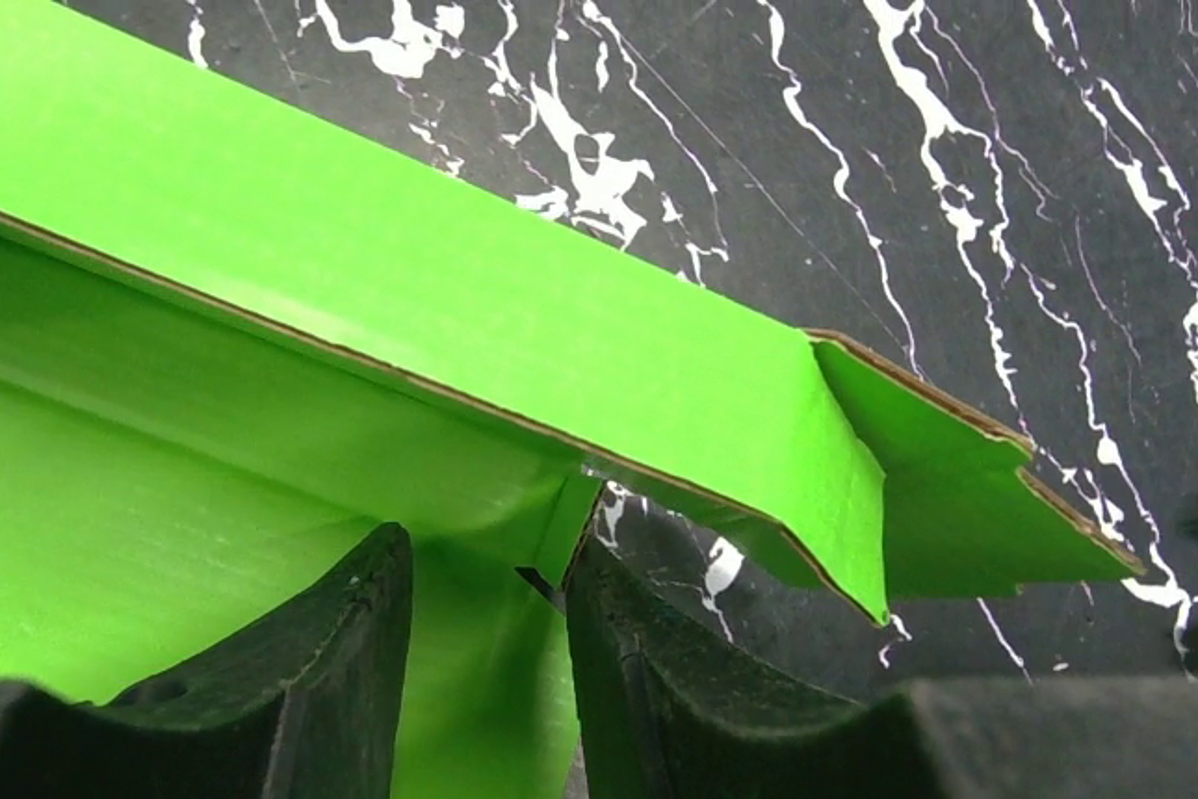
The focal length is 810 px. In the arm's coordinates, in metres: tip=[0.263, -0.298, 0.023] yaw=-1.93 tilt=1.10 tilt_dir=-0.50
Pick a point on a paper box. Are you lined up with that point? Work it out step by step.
Paper box: pixel (431, 353)
Going straight down, the gripper lands at: (483, 549)
Error right in the picture ≈ -0.025 m
Error up in the picture ≈ 0.011 m
Picture right, in the arm's axes = (cos(yaw), sin(yaw)) = (cos(-1.93), sin(-1.93)) = (-0.352, -0.936)
Picture up, in the arm's axes = (-sin(yaw), cos(yaw)) = (0.936, -0.352)
Move = error right × picture right + error up × picture up = -0.025 × (-0.352, -0.936) + 0.011 × (0.936, -0.352) = (0.019, 0.020) m
New position = tip + move = (0.263, -0.298) + (0.019, 0.020) = (0.282, -0.278) m
Distance to move = √(0.019² + 0.020²) = 0.028 m
Lined up (within 0.02 m)? 0.028 ≥ 0.02, so no
